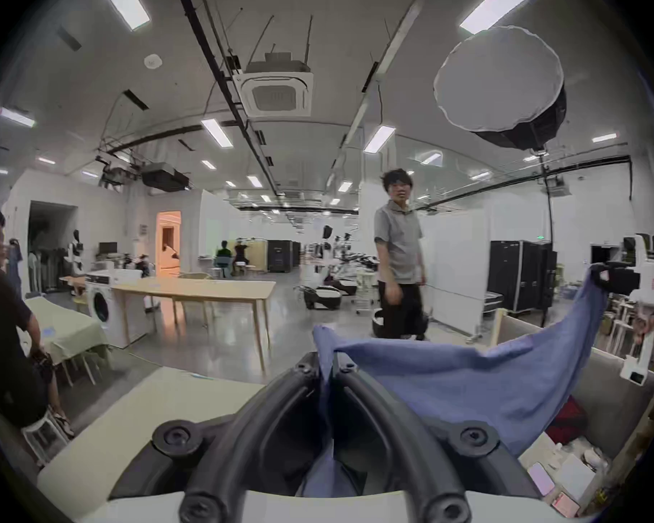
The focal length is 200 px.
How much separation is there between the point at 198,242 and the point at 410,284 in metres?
6.512

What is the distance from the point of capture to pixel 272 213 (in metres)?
8.191

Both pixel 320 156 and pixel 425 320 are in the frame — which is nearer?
pixel 425 320

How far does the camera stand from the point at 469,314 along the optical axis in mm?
2334

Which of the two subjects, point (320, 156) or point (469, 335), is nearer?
point (469, 335)

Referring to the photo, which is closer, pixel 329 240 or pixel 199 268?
pixel 329 240

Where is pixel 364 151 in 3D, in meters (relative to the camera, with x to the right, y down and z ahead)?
(0.866, -2.520, 4.215)

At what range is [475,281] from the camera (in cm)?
227.9

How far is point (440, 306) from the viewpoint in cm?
289.5

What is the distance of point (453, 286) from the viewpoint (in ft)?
8.699

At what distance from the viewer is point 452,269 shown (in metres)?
2.678

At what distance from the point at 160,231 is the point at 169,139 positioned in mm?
3430

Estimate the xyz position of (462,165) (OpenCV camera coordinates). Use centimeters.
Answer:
(545.9, -391.0, 652.1)

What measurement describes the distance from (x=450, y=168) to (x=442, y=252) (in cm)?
636.8

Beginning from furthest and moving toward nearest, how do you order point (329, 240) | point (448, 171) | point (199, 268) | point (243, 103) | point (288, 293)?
point (448, 171), point (199, 268), point (288, 293), point (329, 240), point (243, 103)

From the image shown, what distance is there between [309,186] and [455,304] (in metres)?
7.814

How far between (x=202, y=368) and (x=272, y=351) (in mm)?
804

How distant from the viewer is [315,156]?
24.888ft

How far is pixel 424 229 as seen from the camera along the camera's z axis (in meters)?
3.312

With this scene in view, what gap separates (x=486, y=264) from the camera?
2105 millimetres

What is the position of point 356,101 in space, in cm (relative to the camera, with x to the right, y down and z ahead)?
(76.6, -408.9, 415.2)

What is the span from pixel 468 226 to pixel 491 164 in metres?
6.757

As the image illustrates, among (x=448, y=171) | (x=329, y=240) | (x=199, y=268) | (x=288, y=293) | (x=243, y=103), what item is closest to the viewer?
(x=243, y=103)
